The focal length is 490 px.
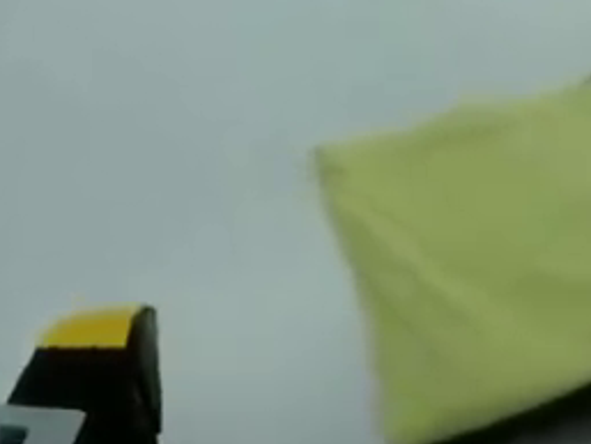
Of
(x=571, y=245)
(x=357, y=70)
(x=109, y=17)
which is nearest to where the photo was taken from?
(x=571, y=245)

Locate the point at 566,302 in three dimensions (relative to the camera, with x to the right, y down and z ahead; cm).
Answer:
(15.3, 5.4, 25.2)

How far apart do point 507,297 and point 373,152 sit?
14.3cm

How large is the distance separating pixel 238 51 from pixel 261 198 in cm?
17.6

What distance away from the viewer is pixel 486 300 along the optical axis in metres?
0.27

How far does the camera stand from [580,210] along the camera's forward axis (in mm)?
282

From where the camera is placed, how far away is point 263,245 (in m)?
0.33

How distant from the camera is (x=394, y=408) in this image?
24.9cm

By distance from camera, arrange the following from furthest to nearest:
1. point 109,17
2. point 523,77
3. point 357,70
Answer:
point 109,17, point 357,70, point 523,77

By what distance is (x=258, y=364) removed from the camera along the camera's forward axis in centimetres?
28.5

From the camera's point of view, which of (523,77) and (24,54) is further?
(24,54)

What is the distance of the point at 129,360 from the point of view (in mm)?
88

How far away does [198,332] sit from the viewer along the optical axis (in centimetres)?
30.4

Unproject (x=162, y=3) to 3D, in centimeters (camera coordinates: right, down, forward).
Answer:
(-17.2, -24.3, 52.9)

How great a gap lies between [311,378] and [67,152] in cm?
29.7

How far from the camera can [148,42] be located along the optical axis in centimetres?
48.8

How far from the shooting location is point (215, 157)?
0.38 meters

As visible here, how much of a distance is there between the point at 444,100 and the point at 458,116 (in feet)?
0.08

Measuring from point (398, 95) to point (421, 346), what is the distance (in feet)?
0.69

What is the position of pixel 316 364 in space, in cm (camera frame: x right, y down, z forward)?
(0.8, 8.3, 27.9)

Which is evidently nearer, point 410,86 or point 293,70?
point 410,86

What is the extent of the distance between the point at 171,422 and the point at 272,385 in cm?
6.9

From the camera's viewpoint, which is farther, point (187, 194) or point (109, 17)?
point (109, 17)
